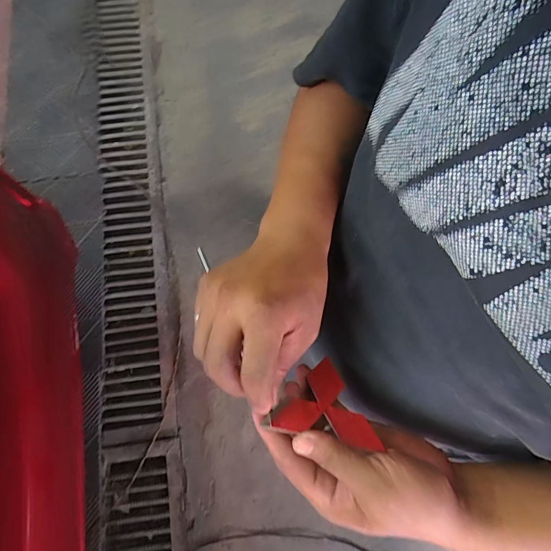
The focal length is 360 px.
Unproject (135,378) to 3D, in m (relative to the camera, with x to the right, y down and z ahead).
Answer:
(-0.531, 0.393, 1.378)

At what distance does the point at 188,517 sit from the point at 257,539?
0.807ft

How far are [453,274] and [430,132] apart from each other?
0.09 m

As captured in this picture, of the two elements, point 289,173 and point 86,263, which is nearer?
point 289,173

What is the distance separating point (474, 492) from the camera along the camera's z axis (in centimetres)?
27.0

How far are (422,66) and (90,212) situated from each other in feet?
5.25

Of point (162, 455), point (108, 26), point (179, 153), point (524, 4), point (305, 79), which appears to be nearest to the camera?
point (524, 4)

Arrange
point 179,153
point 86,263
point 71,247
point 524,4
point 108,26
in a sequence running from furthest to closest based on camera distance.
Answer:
point 108,26
point 179,153
point 86,263
point 71,247
point 524,4

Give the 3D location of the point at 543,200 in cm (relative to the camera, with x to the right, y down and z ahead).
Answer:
(13.5, -3.8, 18.3)

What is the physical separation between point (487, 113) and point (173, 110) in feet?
5.59

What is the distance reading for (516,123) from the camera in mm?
181

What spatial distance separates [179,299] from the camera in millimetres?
1402

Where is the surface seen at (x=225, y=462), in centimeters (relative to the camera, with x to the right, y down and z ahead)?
(-18.1, 67.3, 130.7)

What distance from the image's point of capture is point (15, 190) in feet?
3.07

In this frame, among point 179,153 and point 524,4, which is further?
point 179,153

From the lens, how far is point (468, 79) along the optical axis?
19.4 cm

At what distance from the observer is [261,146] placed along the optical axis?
66.17 inches

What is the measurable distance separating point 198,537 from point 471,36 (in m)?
1.46

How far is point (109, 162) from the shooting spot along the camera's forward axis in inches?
64.44

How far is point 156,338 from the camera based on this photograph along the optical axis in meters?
1.41

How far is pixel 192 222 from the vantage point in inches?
60.70

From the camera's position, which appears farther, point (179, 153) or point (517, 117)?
point (179, 153)

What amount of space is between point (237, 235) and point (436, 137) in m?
1.36
